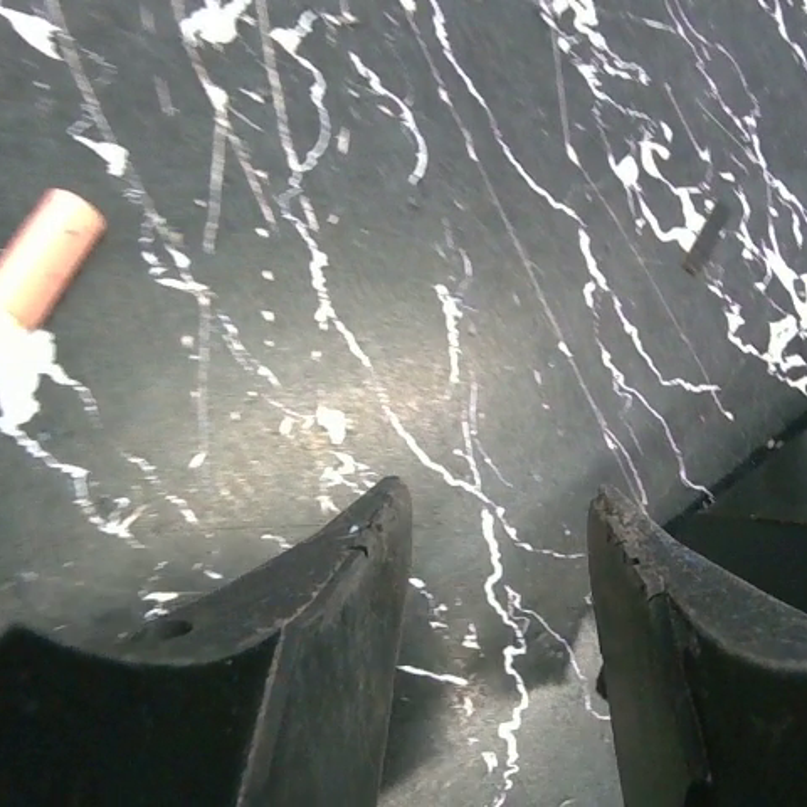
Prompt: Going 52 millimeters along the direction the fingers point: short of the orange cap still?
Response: No.

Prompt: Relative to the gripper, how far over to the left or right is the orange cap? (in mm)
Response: 99 to the left

